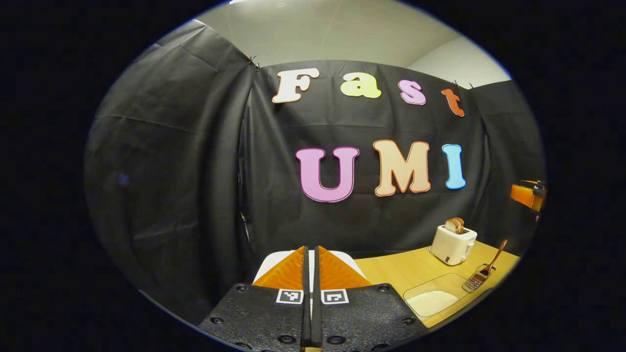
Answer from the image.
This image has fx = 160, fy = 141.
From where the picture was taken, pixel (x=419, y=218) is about 660 millimeters away.
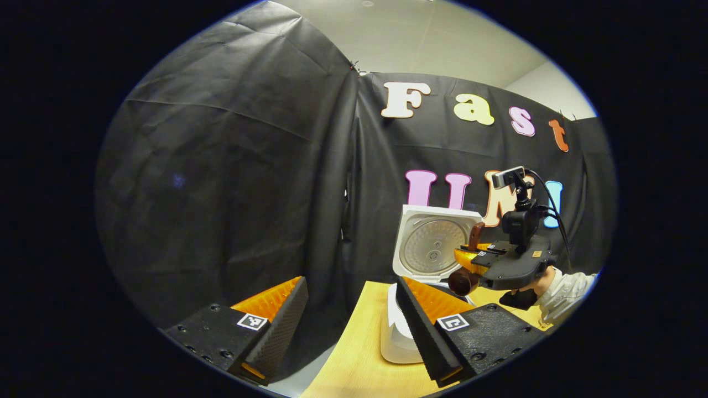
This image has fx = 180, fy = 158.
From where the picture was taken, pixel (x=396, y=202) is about 852 millimeters away.
